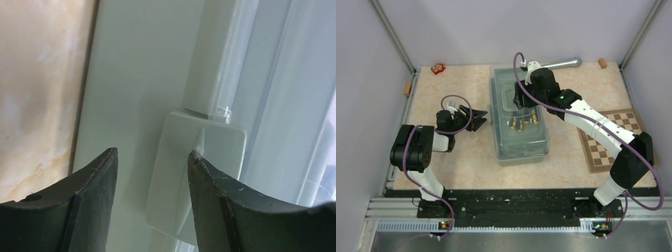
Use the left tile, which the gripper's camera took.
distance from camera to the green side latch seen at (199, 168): 113 mm
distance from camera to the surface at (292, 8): 173 mm
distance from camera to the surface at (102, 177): 102 mm
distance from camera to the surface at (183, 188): 161 mm
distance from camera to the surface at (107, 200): 112 mm
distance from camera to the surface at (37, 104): 146 mm
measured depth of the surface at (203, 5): 166 mm
